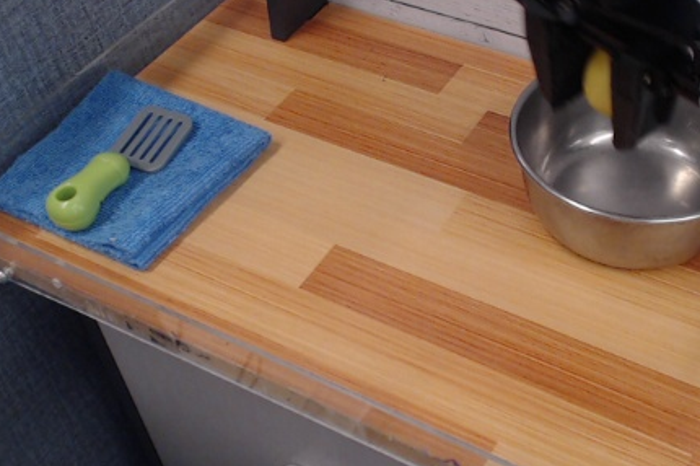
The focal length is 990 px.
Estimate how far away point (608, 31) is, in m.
0.37
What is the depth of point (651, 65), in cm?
35.7
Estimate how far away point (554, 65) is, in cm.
40.3
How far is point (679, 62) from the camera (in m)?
0.36
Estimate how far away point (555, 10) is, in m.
0.39
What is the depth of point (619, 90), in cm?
37.1
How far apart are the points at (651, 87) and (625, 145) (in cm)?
3.4
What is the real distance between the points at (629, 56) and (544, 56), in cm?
4.8
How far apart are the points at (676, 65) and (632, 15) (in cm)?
2.5
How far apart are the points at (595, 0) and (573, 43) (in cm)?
4.9
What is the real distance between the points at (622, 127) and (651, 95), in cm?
2.2
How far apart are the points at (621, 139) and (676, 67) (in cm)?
4.5
